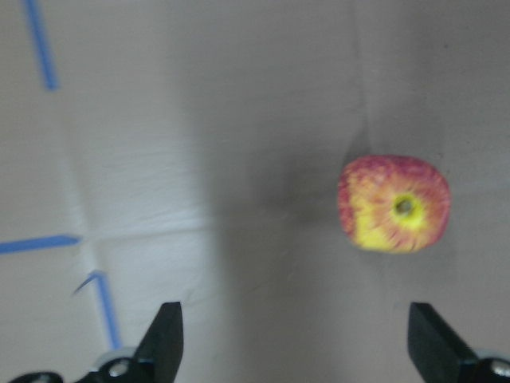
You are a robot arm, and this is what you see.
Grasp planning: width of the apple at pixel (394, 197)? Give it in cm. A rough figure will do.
About 7 cm.
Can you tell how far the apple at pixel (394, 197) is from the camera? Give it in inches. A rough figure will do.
About 9 in.
